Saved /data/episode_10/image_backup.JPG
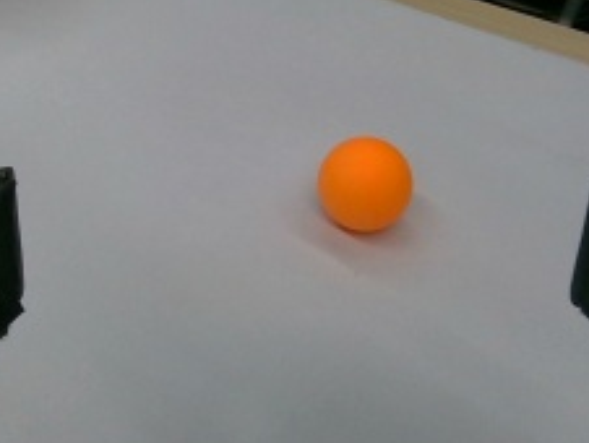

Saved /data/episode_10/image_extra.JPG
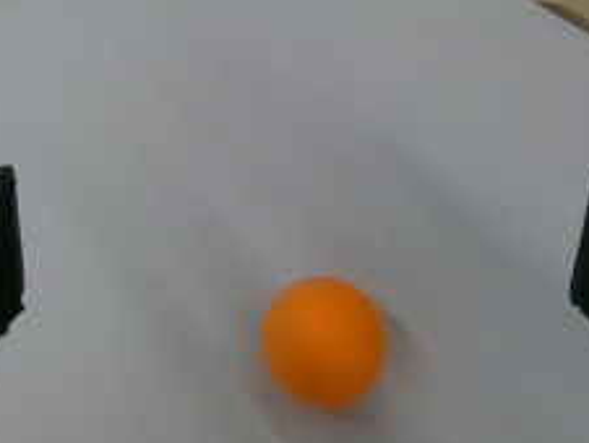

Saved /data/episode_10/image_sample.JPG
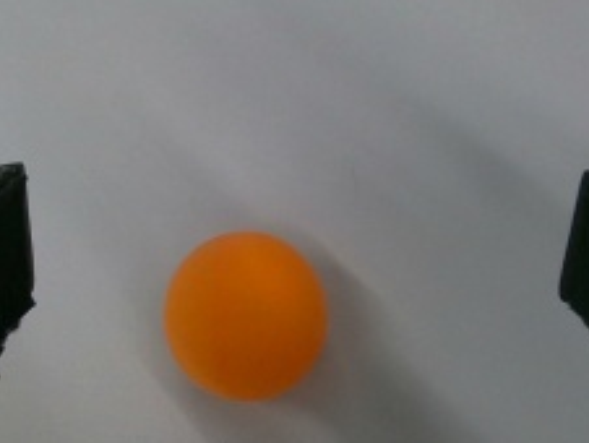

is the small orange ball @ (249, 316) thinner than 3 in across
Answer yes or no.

Yes.

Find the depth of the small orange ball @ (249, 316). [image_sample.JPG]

4.8 in, roughly.

